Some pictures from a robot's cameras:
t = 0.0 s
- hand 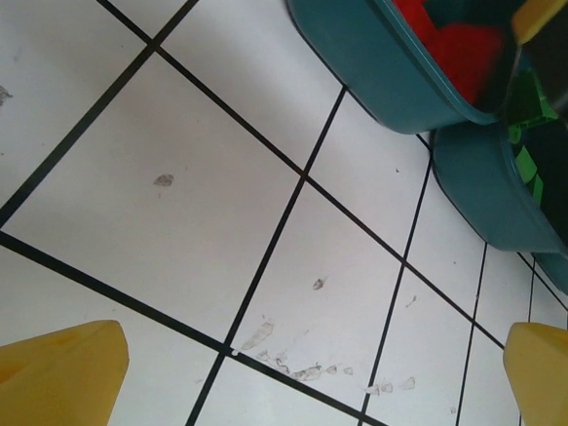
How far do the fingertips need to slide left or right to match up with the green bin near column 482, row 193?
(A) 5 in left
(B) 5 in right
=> B
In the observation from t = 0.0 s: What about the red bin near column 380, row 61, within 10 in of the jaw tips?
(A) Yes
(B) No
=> A
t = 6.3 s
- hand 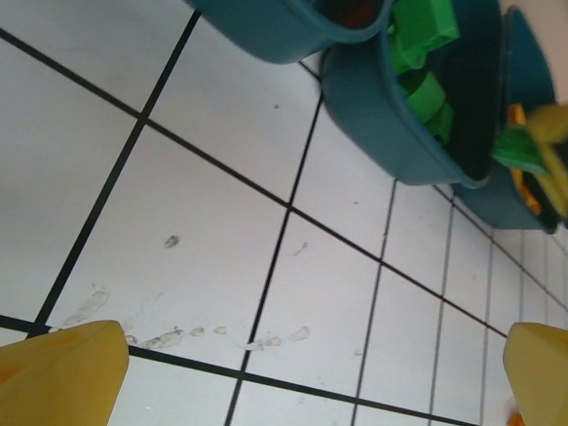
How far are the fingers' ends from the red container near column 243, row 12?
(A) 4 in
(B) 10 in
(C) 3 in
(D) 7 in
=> D
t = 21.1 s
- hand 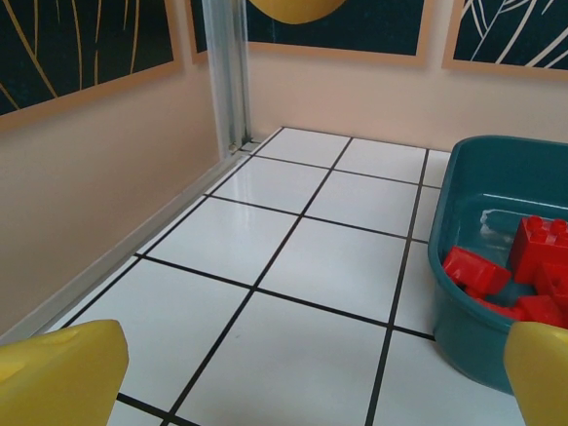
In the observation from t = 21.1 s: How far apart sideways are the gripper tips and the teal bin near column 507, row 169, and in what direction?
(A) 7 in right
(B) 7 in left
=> A
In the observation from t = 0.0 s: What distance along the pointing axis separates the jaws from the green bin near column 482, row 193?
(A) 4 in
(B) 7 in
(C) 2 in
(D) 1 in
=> B
